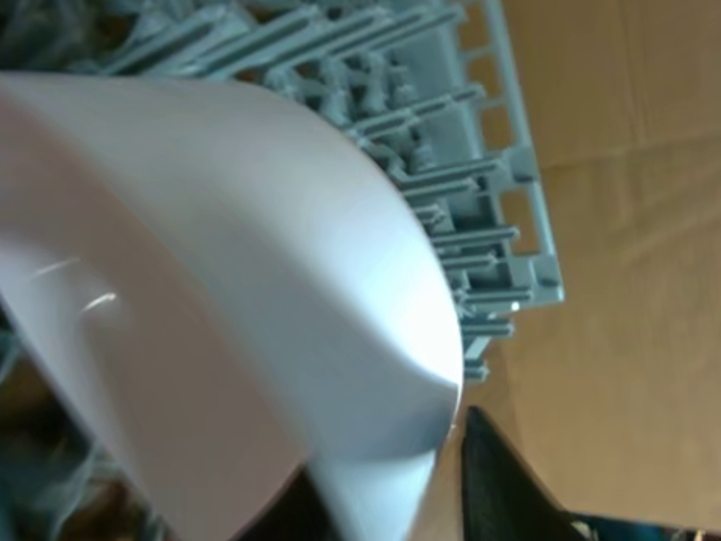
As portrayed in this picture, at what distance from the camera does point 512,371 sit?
0.58m

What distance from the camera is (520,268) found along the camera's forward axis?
438 mm

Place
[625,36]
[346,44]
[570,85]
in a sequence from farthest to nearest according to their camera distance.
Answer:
[570,85] → [625,36] → [346,44]

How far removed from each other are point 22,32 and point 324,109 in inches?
6.55

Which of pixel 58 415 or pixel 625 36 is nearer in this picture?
pixel 58 415

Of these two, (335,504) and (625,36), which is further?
(625,36)

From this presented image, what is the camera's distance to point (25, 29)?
205mm

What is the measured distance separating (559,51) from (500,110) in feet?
0.32

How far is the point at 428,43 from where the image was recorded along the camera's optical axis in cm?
39.1

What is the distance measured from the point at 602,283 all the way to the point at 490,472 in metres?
0.48

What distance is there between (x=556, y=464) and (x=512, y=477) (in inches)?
23.62

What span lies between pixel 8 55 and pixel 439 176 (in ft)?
0.94

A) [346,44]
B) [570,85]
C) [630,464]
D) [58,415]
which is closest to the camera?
[58,415]

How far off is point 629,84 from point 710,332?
241mm

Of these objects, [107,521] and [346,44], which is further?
[346,44]

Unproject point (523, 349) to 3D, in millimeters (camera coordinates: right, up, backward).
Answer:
(184, -89, -561)

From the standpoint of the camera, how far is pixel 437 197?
41.0cm

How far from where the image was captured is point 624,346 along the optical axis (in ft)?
1.63

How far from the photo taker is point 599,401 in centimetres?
53.3

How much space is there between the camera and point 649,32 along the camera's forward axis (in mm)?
397

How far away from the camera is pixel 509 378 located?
0.58m

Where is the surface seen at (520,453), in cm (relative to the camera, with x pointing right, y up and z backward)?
(19.4, -22.1, -60.3)

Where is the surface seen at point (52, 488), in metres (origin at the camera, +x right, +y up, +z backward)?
(-0.114, -0.081, -0.200)
